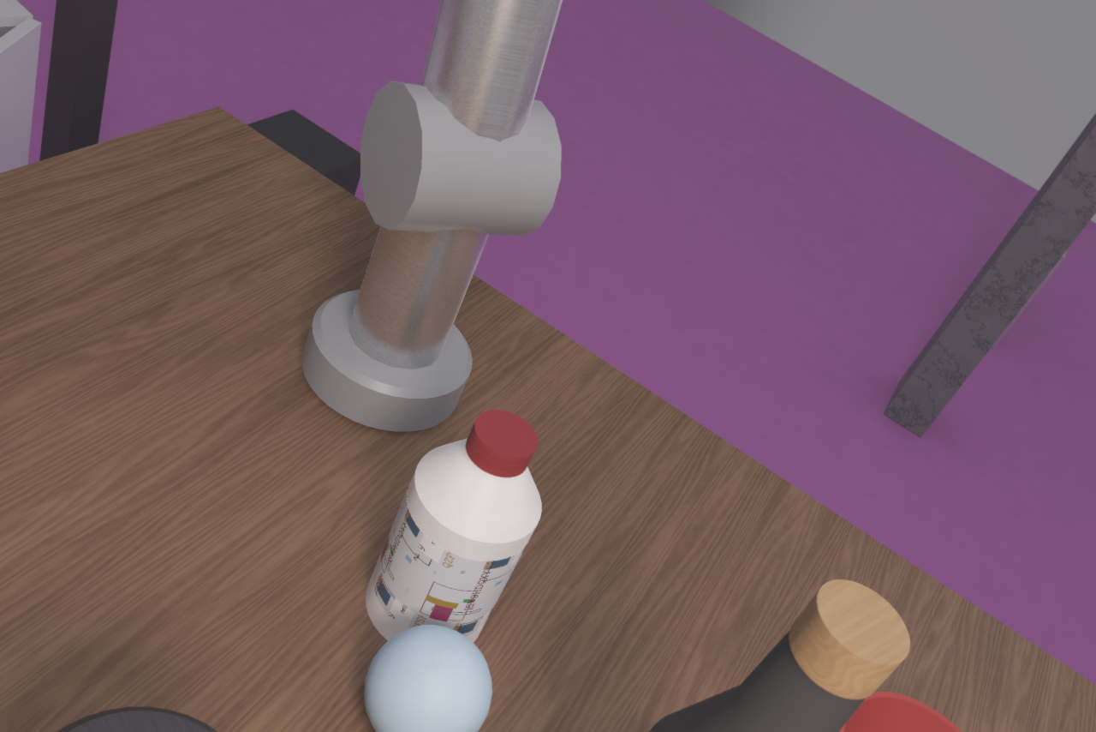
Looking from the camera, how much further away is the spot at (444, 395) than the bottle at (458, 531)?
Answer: 16.0 cm
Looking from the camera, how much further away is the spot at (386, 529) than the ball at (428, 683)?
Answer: 12.8 cm
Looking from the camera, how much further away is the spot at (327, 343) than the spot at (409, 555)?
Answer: 12.9 cm
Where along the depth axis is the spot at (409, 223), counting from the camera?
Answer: 56.6 cm
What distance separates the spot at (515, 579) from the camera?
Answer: 60.1 cm
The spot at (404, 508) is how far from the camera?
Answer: 51.3 cm
